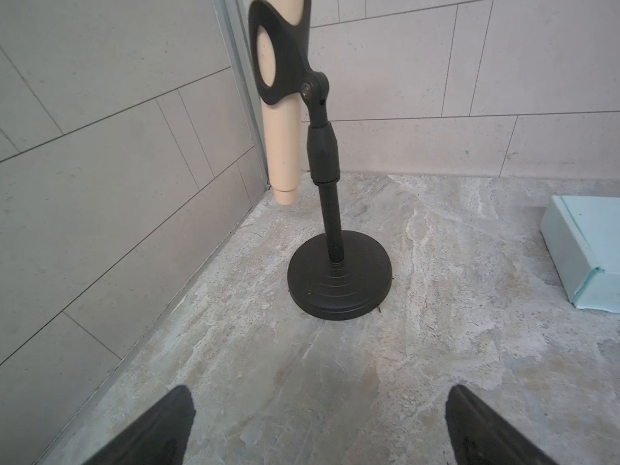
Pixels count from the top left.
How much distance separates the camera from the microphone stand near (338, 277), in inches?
about 10.5 inches
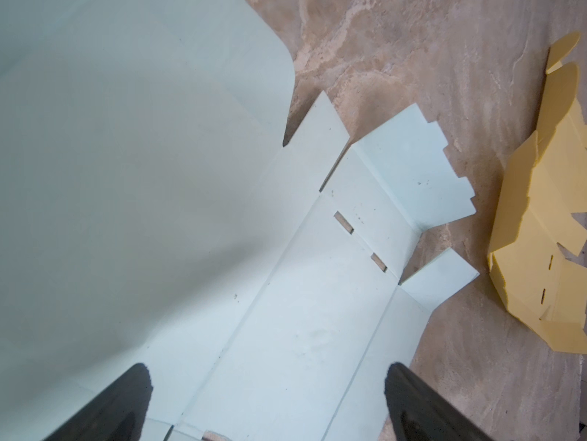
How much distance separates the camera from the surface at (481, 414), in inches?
about 11.2 inches
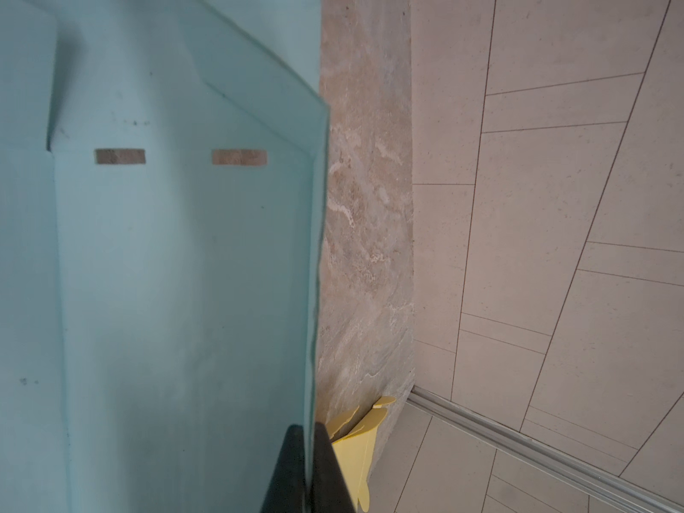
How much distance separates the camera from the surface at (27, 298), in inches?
about 3.6 inches
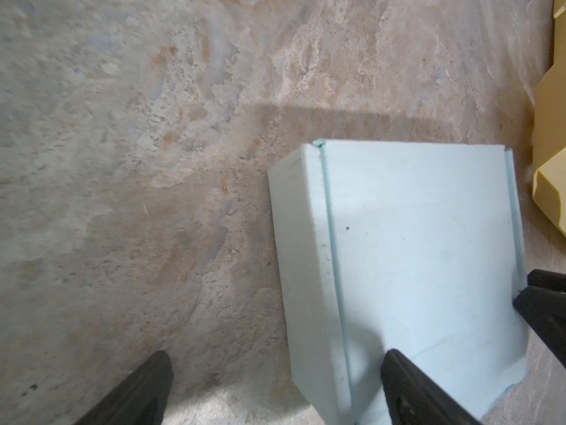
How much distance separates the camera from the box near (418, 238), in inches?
about 4.4 inches
